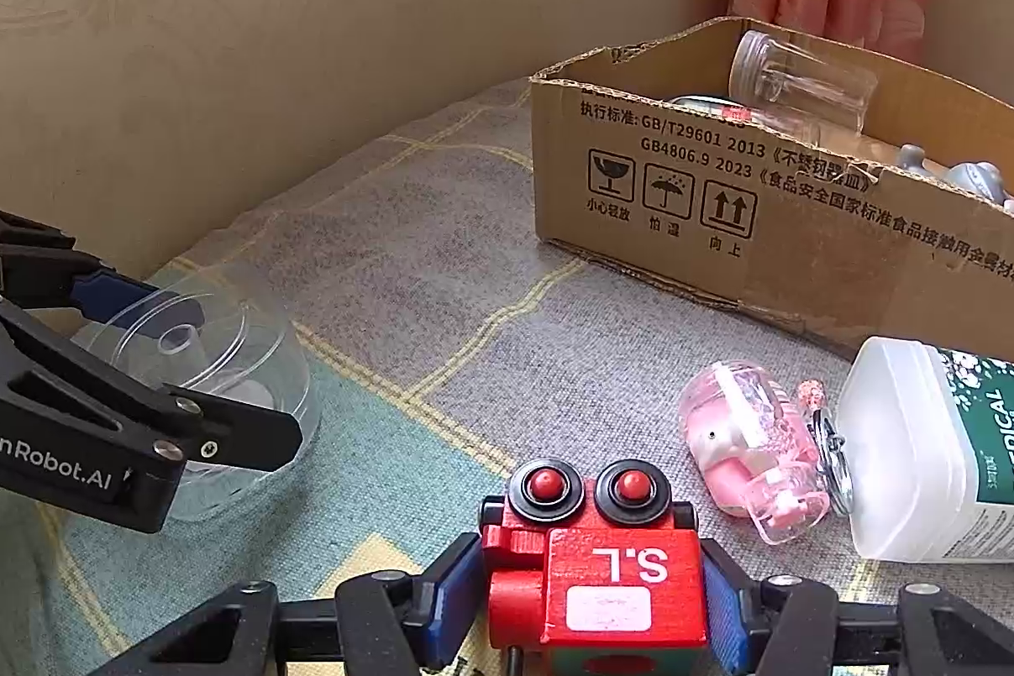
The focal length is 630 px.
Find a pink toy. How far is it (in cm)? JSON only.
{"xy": [743, 430], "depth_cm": 16.5}
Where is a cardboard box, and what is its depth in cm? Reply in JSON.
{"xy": [827, 244], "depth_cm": 20.1}
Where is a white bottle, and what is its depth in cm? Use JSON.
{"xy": [972, 457], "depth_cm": 14.0}
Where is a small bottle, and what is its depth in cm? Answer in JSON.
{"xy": [771, 74], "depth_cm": 34.2}
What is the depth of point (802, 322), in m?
0.23
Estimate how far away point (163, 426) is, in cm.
11.8
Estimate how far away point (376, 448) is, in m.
0.19
